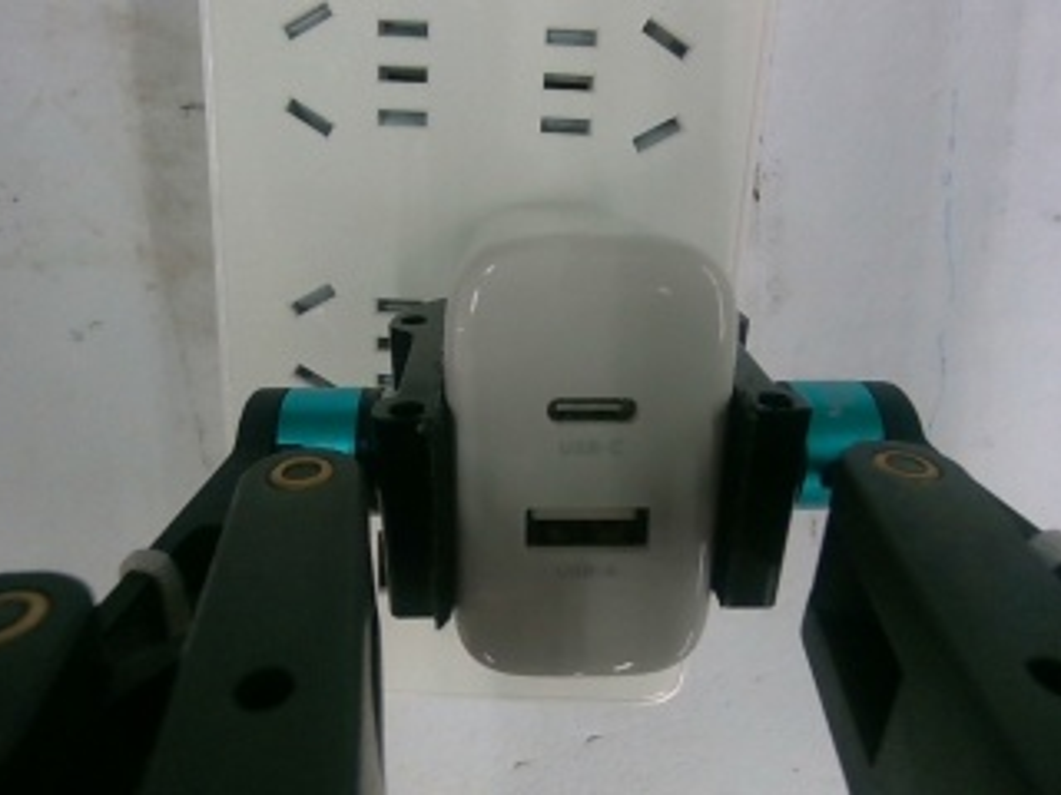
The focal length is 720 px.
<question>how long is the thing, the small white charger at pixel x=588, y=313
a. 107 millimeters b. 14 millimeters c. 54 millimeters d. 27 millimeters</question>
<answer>c.</answer>
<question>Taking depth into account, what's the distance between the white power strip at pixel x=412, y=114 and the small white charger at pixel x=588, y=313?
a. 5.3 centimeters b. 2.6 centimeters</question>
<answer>a.</answer>
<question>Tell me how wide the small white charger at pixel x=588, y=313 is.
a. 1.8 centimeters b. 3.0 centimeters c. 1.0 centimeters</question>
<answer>b.</answer>
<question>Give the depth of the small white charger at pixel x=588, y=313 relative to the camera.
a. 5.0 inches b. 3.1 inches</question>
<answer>b.</answer>
